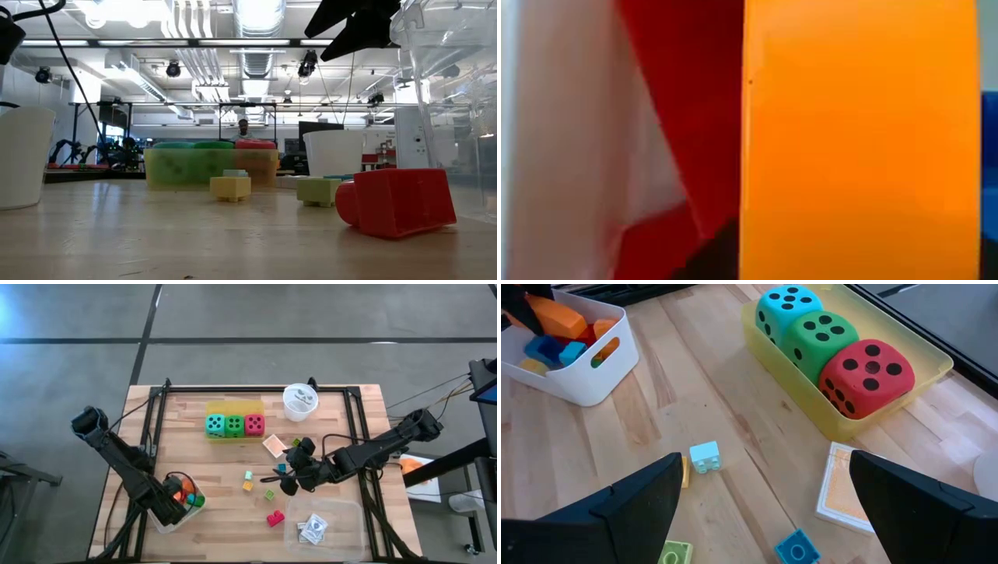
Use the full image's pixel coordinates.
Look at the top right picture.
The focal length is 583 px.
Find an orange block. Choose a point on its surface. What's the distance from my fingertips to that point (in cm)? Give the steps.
Where the fingertips would meet: pixel (831, 238), depth ~ 11.0 cm
Orange block: pixel (859, 114), depth ~ 7.2 cm
Forward = object depth - fingertip depth = 7.2 - 11.0 = -3.8 cm
Right of the fingertips ~ 0.0 cm
Down from the fingertips ~ -2.2 cm
Straight-line distance = sqrt(forward**2 + right**2 + down**2) = sqrt((-3.8)**2 + 0.0**2 + (-2.2)**2) = 4.4 cm
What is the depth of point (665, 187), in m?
0.166
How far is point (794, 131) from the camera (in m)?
0.071
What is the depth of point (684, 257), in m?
0.148
